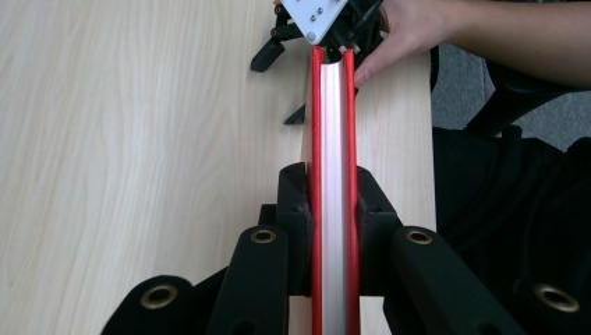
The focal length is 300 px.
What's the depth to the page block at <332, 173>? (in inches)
3.4 inches
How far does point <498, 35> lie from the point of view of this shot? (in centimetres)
30.0 centimetres
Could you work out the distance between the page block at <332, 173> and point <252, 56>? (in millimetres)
305 millimetres
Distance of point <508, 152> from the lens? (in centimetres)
42.3 centimetres
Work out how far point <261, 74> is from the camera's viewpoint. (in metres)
0.351 metres
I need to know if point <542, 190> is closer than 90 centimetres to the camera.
yes
